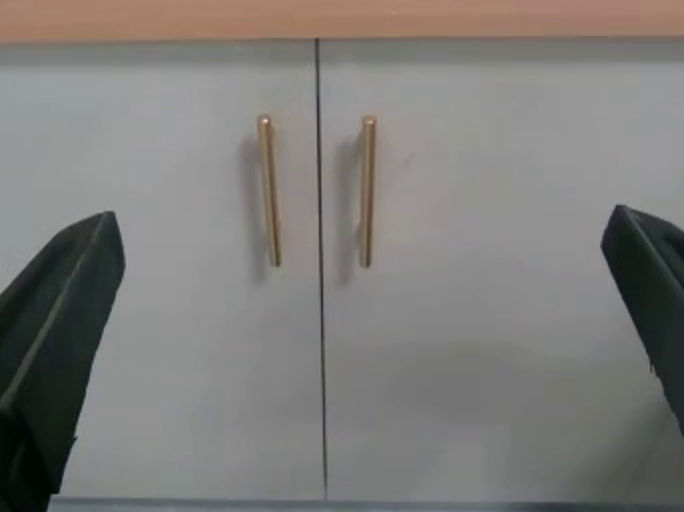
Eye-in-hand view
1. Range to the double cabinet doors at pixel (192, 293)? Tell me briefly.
About 62.4 cm from the camera.
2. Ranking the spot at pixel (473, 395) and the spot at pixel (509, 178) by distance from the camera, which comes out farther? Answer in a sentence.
The spot at pixel (473, 395), it's more distant.
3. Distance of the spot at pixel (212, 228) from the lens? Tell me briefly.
Depth: 57.2 cm.
